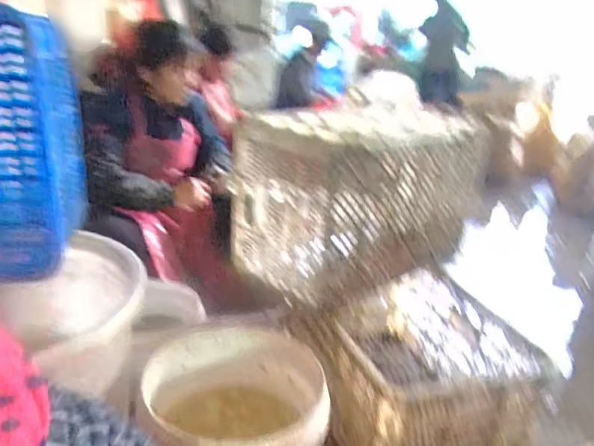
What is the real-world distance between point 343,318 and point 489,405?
2.185ft

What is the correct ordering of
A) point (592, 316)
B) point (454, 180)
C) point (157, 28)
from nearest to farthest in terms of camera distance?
point (454, 180)
point (157, 28)
point (592, 316)

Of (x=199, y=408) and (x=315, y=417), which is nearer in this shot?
(x=315, y=417)

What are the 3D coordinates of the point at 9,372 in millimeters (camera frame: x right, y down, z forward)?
(-148, 77, 242)

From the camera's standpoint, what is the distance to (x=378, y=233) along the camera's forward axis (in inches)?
44.84

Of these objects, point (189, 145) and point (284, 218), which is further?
point (189, 145)

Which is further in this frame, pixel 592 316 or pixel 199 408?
pixel 592 316

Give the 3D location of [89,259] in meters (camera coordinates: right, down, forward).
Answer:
(-0.426, 0.074, 0.968)

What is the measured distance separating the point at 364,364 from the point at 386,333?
2.183 feet

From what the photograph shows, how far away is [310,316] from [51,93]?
2.771ft

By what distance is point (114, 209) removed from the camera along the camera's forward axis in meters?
1.457

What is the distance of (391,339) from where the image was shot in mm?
1559

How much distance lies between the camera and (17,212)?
0.941m

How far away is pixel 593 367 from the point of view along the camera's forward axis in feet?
7.187

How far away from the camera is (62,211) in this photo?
94.9cm

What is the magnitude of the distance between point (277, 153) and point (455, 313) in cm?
68.1

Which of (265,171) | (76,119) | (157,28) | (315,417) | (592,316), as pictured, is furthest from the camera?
(592,316)

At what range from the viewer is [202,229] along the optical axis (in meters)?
1.620

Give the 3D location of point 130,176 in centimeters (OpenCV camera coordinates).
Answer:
(-48.1, -13.3, 136.5)

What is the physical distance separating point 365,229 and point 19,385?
0.924 metres

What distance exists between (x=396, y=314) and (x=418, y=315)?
2.74 inches

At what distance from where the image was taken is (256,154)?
3.602 ft

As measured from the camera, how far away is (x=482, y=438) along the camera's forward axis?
3.225 feet
